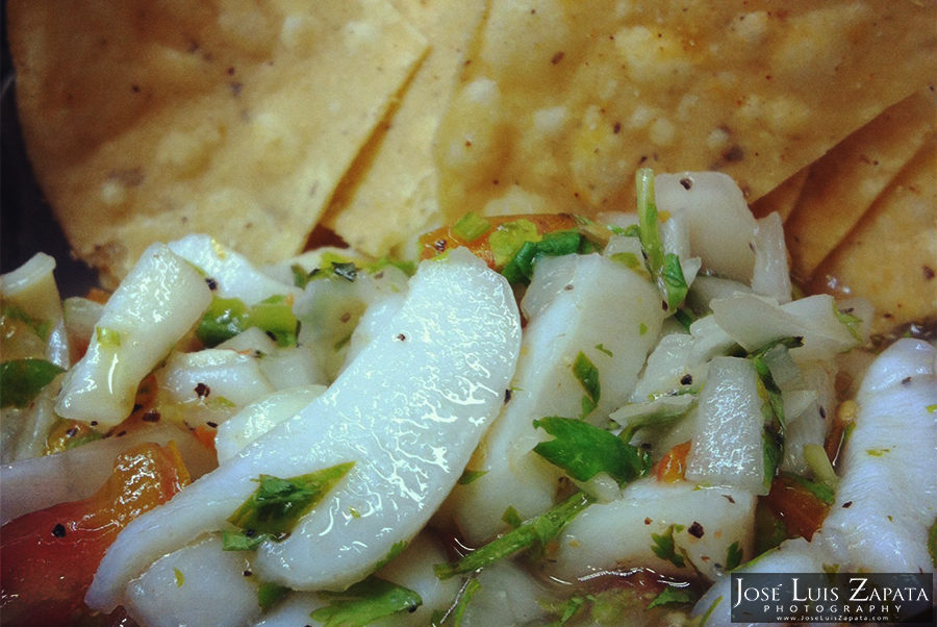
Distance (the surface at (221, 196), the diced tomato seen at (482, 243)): 2.1 inches
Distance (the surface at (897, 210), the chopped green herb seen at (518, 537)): 2.7 inches
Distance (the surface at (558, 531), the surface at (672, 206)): 1.6 inches
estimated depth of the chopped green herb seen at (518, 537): 4.7 inches
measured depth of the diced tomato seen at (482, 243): 5.5 inches
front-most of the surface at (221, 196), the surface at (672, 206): the surface at (672, 206)
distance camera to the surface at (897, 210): 6.0 inches
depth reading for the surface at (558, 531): 4.7 inches
